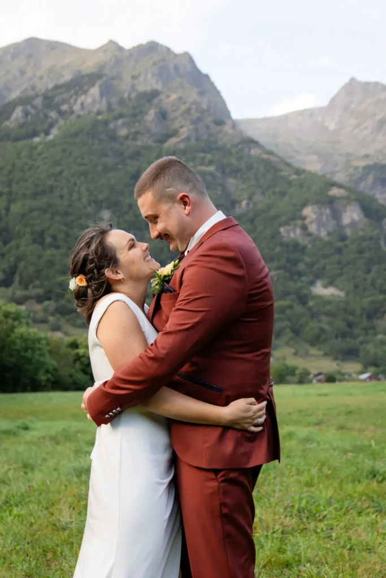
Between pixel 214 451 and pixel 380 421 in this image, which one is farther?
pixel 380 421

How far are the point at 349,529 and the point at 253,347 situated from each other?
343 centimetres

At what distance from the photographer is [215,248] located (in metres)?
2.72

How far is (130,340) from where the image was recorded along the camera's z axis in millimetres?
2922

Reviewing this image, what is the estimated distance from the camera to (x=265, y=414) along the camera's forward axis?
3.09m

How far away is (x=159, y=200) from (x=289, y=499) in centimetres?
450

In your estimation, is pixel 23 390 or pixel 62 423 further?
pixel 23 390

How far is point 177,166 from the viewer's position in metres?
3.04

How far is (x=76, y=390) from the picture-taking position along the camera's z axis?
44031 mm

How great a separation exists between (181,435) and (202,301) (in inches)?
28.7

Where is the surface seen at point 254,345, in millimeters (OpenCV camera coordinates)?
(301, 278, 2854)

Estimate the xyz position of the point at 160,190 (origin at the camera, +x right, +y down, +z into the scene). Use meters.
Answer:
(-0.17, -0.52, 3.05)

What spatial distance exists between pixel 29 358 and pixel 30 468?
3298 centimetres

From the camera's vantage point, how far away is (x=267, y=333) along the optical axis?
2930 millimetres

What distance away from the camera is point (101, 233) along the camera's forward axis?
3.30 meters

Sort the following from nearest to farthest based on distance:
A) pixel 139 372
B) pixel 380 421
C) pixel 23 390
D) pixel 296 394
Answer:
pixel 139 372 → pixel 380 421 → pixel 296 394 → pixel 23 390

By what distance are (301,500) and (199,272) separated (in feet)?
14.5

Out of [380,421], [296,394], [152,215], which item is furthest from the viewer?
[296,394]

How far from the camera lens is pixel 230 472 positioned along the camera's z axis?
2.76m

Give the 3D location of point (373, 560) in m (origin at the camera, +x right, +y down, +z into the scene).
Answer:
(1.44, 2.17, 4.66)

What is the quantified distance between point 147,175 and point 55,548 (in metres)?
3.69

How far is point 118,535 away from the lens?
9.39 feet

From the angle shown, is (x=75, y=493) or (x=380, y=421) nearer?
(x=75, y=493)
